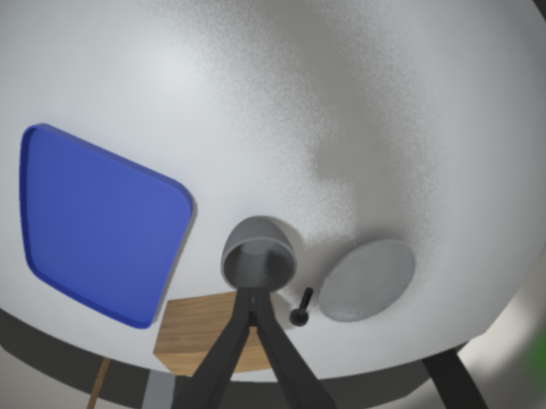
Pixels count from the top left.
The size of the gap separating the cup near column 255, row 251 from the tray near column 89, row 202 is 1.4 inches.
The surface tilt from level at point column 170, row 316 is 90 deg.
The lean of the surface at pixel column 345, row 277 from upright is 90 deg.
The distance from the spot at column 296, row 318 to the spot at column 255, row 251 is 4.3 inches.
